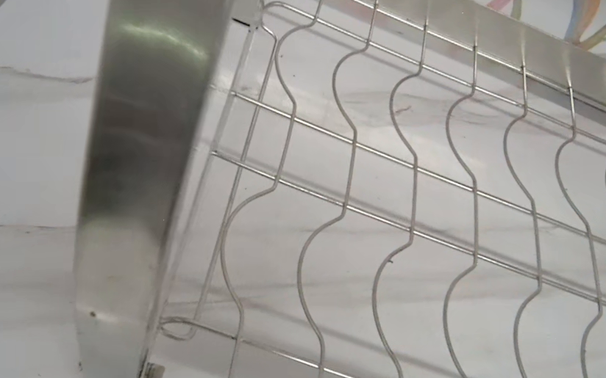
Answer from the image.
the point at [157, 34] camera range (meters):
0.09
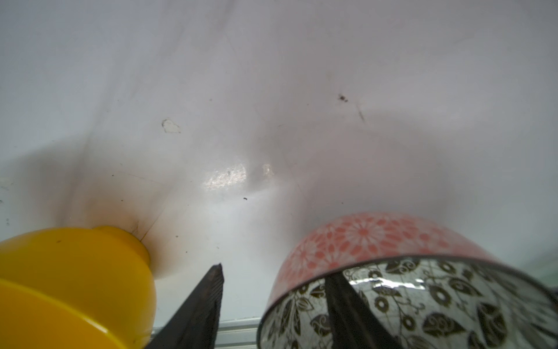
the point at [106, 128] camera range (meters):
0.11
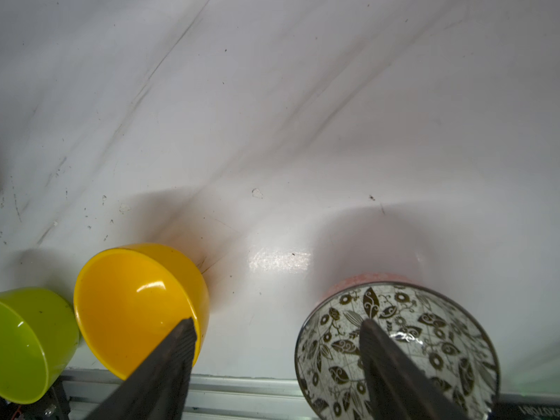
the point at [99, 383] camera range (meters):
0.29
